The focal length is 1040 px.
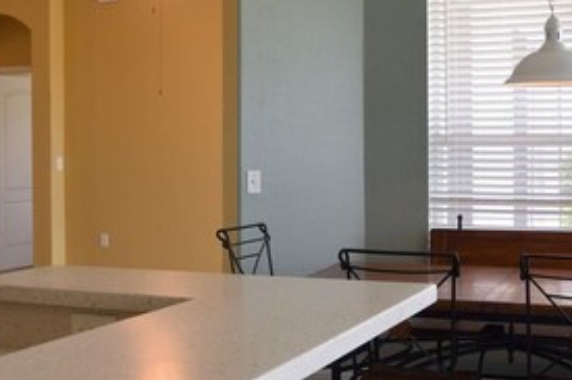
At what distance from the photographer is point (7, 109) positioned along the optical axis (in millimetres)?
10036

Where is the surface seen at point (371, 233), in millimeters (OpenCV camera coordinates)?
(442, 226, 5491)

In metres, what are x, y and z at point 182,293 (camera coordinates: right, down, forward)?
(-0.19, 0.19, 1.92)

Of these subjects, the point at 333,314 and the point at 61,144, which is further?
the point at 61,144

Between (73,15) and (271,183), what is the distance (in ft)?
13.8

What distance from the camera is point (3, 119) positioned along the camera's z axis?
9984 millimetres

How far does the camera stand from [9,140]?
33.0 feet

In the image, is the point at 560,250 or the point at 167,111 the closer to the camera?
the point at 560,250

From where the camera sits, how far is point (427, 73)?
17.5ft

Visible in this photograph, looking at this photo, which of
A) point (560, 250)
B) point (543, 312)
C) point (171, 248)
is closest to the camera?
point (543, 312)

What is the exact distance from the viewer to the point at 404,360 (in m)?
4.14

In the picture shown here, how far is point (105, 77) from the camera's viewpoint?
28.2ft

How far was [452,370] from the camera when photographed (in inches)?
152

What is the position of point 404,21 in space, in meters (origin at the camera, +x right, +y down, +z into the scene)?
(0.61, -0.87, 5.37)

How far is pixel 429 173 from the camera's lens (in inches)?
212

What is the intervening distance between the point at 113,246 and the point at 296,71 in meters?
3.79

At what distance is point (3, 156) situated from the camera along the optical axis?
10.0 metres

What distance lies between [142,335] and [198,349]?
0.47 feet

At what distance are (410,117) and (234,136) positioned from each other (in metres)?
0.94

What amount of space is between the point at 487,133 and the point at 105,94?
13.8ft

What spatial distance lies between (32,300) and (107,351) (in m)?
0.78

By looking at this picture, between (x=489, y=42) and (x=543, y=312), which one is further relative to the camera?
(x=489, y=42)

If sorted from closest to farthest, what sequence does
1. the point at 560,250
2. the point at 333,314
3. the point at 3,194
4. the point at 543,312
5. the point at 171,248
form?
the point at 333,314 < the point at 543,312 < the point at 560,250 < the point at 171,248 < the point at 3,194
